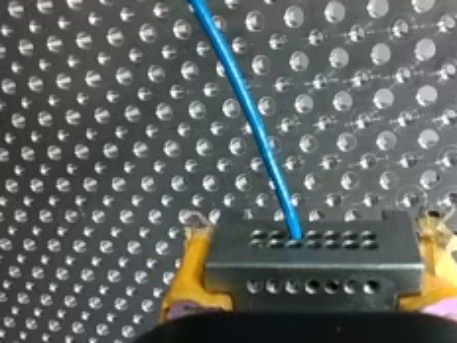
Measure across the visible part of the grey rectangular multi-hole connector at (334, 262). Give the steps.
Real size ≈ 4.3 cm
Edges: (205, 267), (419, 259)
Apparent size = √((419 − 205)² + (267 − 259)²) = 214 px
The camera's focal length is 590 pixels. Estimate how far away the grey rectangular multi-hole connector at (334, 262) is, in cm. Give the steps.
Distance = focal length × real size ÷ apparent size = 590 × 4.3 ÷ 214 = 11.9 cm
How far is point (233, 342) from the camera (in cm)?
8.3
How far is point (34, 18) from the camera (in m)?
0.323
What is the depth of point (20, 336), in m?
0.426
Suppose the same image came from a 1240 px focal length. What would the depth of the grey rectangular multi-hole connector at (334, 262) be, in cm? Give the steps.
Distance = focal length × real size ÷ apparent size = 1240 × 4.3 ÷ 214 = 24.9 cm
